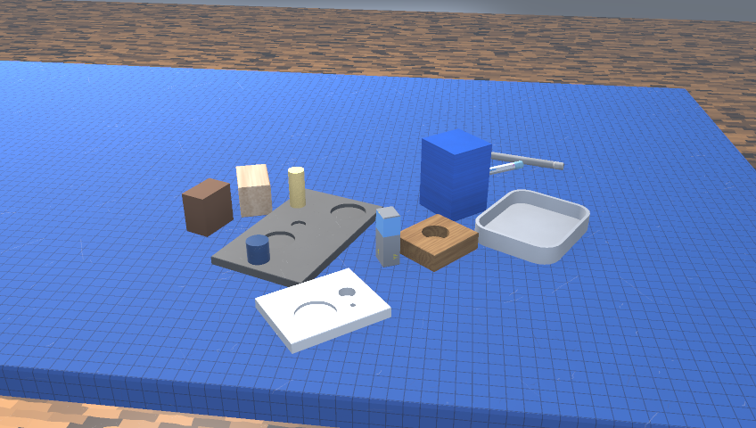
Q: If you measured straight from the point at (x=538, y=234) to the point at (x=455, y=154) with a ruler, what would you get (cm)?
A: 11 cm.
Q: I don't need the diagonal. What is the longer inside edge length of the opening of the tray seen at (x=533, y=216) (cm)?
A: 10 cm.
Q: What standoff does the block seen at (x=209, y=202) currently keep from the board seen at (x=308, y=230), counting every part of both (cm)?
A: 3 cm.
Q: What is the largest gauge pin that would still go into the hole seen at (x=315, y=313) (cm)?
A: 3 cm.
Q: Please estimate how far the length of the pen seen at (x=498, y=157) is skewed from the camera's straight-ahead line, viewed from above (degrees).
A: 69 degrees.
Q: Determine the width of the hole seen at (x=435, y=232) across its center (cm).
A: 3 cm.
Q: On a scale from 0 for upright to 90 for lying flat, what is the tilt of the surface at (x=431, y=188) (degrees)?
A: 0 degrees.
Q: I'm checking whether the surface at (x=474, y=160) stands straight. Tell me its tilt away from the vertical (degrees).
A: 0 degrees.
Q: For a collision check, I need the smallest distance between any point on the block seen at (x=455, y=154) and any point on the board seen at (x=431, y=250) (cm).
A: 2 cm.
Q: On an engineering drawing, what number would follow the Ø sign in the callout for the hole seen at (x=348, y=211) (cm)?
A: 4 cm.
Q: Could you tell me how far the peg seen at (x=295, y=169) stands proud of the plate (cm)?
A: 4 cm.
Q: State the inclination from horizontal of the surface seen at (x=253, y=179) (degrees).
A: 0 degrees.
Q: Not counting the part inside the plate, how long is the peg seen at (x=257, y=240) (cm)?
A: 2 cm.
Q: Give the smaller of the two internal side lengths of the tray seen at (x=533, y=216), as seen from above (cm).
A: 8 cm.
